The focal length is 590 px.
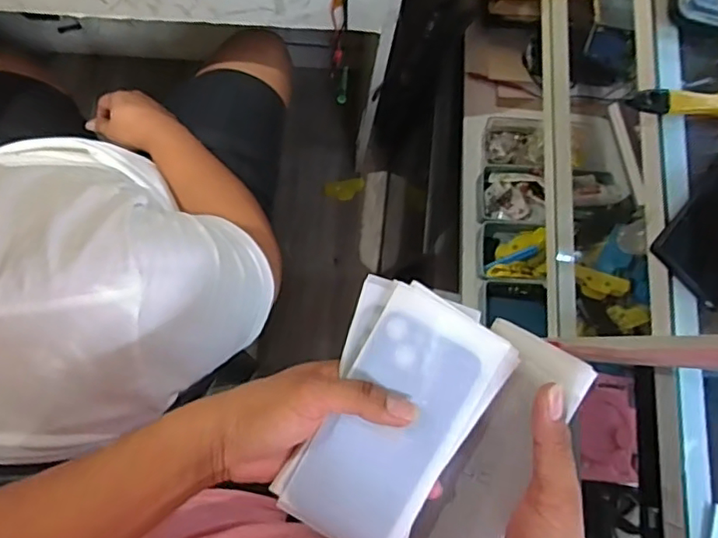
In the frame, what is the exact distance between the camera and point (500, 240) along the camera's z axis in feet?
3.607

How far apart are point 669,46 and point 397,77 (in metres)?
0.577

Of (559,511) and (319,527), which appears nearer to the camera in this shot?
(559,511)

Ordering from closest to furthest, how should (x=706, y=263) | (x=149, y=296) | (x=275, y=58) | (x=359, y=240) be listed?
(x=149, y=296), (x=706, y=263), (x=275, y=58), (x=359, y=240)

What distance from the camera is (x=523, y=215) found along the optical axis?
104.0 cm

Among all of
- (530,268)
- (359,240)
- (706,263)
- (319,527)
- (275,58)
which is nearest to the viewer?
(319,527)

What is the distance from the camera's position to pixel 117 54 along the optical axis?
1.352m

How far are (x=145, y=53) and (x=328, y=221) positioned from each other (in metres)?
0.598

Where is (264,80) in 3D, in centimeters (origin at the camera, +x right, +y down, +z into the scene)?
(-14.9, -29.8, 89.4)

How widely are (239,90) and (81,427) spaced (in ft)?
1.882

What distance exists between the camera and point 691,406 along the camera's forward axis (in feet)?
1.733

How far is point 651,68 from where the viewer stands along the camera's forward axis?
570 millimetres

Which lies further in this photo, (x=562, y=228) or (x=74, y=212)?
(x=562, y=228)

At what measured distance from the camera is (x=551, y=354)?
39.5 centimetres

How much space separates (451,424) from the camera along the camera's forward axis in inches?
15.08

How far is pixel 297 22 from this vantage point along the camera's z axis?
29.63 inches

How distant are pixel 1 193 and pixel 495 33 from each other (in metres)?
0.909

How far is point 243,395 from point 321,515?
93mm

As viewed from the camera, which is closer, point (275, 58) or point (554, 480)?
point (554, 480)

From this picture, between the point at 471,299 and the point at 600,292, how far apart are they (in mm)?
214

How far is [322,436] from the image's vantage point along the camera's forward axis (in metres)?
0.391

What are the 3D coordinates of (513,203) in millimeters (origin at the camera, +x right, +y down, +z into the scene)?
(268, -119, 1042)

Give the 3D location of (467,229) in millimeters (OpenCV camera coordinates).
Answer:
(199, -76, 1097)
